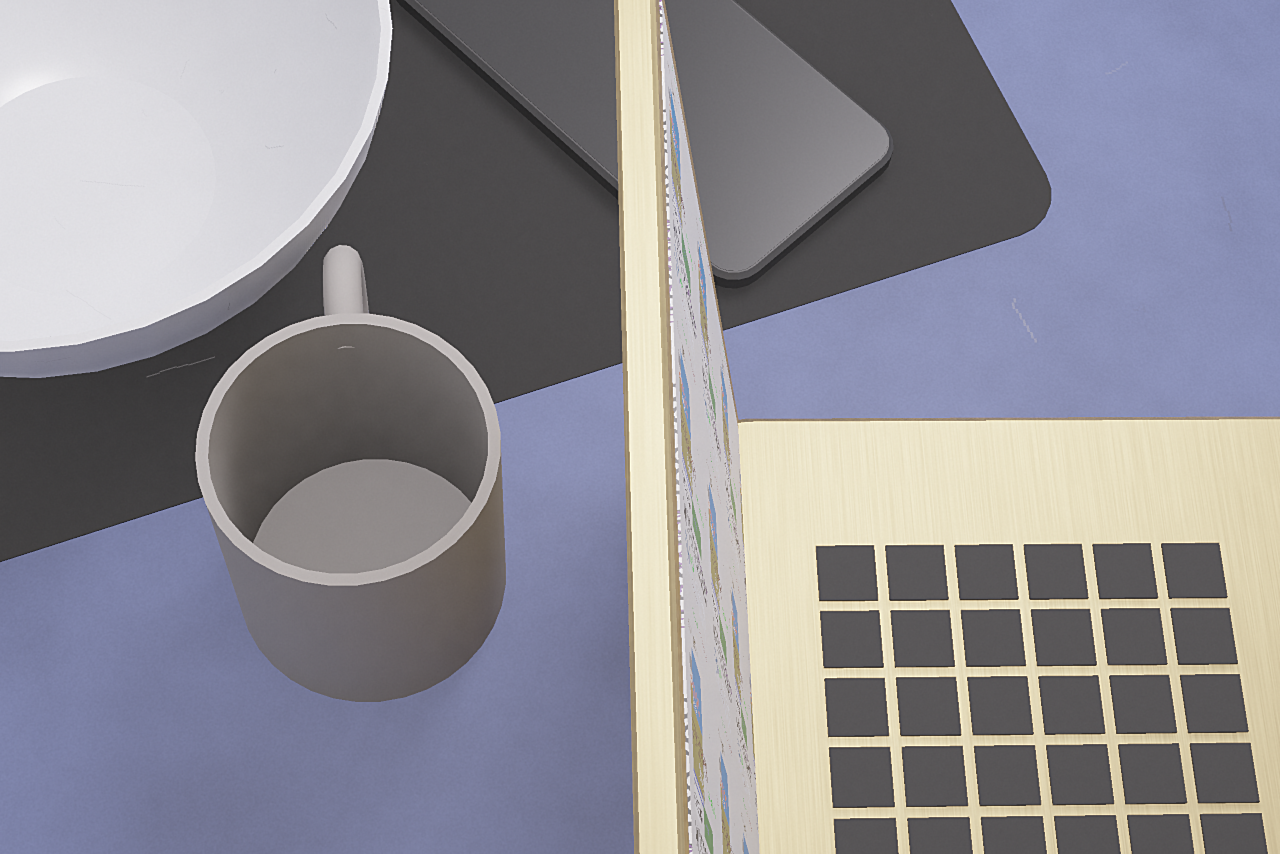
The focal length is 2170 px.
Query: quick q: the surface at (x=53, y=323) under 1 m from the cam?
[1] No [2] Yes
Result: 2
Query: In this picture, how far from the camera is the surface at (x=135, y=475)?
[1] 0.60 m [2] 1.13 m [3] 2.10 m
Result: 1
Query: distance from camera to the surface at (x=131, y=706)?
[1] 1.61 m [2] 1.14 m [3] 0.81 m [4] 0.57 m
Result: 4
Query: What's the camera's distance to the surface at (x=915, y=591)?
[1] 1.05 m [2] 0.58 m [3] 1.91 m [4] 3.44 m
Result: 2
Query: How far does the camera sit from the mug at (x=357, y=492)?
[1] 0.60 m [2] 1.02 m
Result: 1
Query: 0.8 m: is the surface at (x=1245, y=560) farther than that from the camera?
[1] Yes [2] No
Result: 2
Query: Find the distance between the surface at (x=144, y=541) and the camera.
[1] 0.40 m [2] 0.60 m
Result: 2
